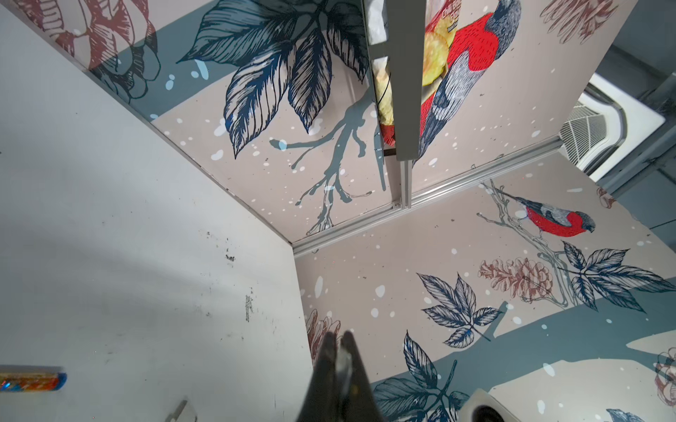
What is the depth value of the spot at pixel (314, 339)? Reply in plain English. The spot at pixel (314, 339) sits about 72.6 cm away.
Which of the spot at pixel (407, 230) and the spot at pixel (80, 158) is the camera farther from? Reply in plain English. The spot at pixel (407, 230) sits farther back.
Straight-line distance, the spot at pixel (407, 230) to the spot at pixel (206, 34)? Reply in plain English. Best guess: 69.2 cm.
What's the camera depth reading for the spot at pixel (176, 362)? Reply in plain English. Its depth is about 27.1 cm.
